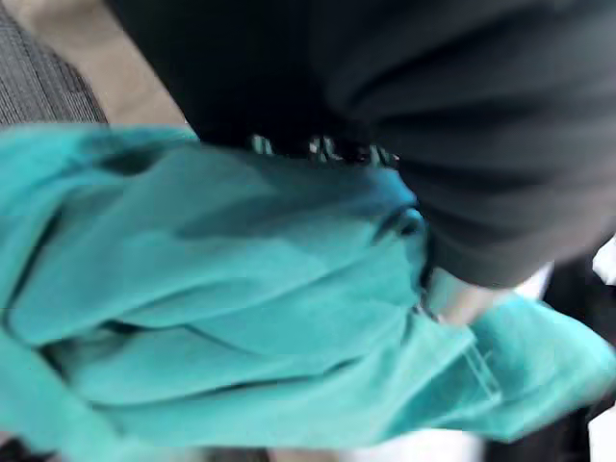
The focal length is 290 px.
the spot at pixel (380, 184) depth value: 10.1 cm
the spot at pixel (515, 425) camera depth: 16.9 cm
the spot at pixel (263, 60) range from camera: 6.9 cm
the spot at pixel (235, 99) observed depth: 8.4 cm
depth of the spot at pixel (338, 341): 9.4 cm
